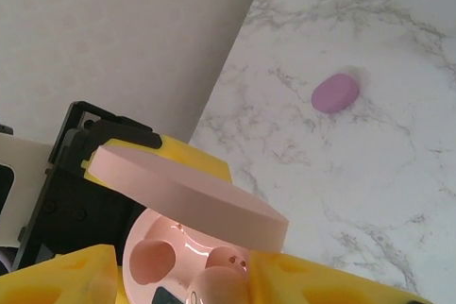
<question>How far in front of the end effector tip, along its axis, is the purple earbud @ (x=335, y=92)?</question>
<answer>36.9 centimeters.</answer>
<question>Looking at the image, does the purple earbud @ (x=335, y=92) sit to the right of the end effector? Return a boolean.</question>
<answer>True</answer>
